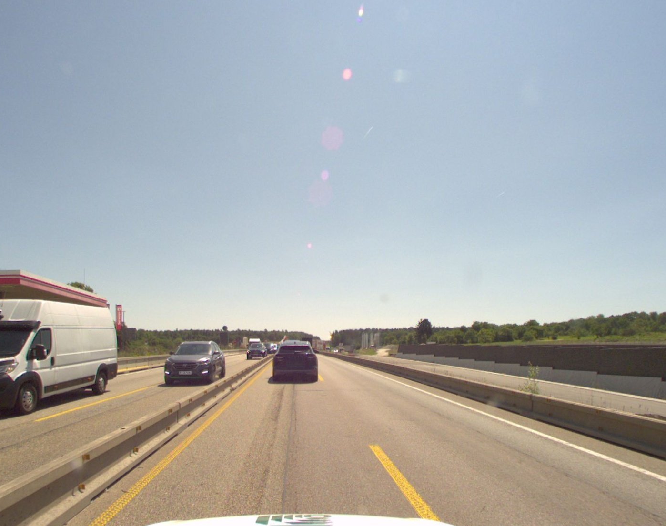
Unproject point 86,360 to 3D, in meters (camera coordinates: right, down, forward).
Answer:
(-7.07, 2.69, 12.29)

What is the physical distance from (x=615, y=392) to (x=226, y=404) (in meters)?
48.8

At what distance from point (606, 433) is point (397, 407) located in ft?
13.8

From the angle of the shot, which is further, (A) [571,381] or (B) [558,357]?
(B) [558,357]

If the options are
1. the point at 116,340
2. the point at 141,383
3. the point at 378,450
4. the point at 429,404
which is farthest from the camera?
the point at 141,383

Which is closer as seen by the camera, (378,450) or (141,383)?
(378,450)

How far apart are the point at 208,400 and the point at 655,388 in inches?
2099

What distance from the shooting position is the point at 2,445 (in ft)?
20.7

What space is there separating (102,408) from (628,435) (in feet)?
34.4

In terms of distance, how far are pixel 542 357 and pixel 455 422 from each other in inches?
2767

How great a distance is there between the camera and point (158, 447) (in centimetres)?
617

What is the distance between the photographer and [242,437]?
272 inches

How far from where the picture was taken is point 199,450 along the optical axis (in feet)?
20.0

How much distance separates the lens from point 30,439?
6.64m

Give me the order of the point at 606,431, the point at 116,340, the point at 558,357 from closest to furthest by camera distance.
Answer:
the point at 606,431 → the point at 116,340 → the point at 558,357

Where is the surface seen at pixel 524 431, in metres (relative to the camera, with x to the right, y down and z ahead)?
(3.32, 2.94, 8.14)

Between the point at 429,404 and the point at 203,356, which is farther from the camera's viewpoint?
the point at 203,356

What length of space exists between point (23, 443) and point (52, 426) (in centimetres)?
156

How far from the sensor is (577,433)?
8068mm

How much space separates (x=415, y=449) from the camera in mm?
6430

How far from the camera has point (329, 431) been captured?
7.57 meters

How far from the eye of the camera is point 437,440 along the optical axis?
7.08 metres

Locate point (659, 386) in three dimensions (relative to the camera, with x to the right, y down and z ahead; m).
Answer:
(32.47, 12.52, 48.59)
